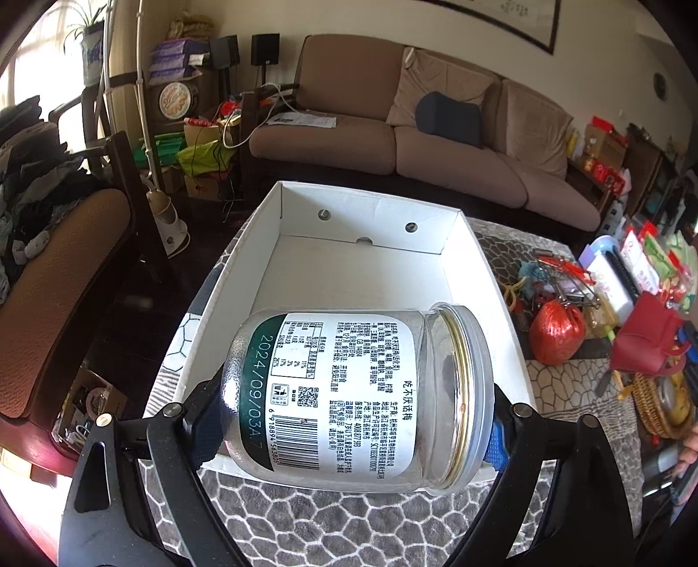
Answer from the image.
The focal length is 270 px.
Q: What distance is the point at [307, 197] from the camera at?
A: About 41.7cm
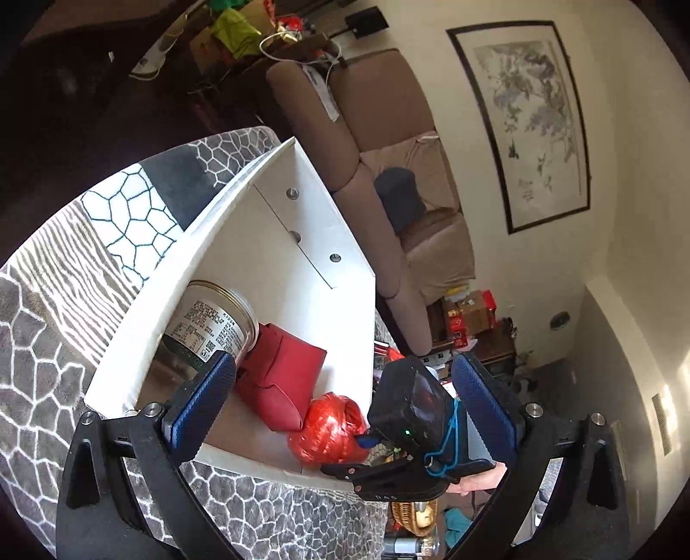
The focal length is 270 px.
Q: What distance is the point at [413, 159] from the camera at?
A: About 141.7cm
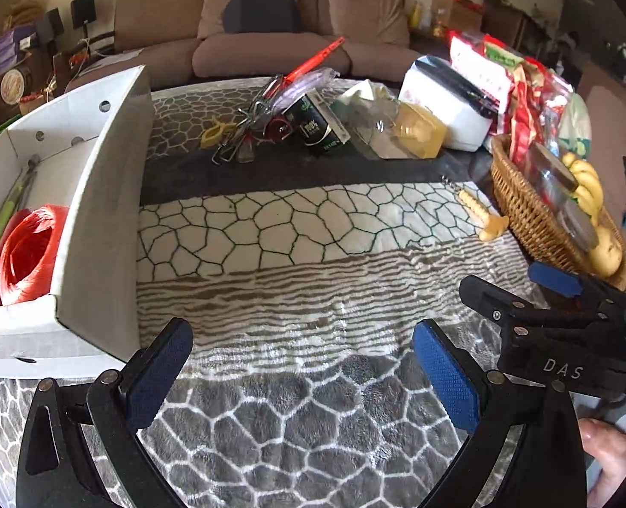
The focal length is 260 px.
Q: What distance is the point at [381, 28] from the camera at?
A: About 107.5cm
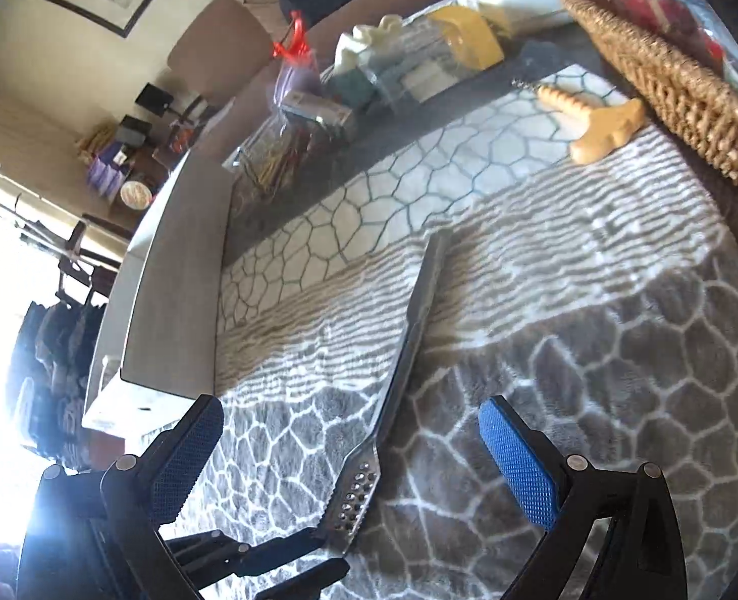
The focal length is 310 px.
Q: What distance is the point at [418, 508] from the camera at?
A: About 12.7cm
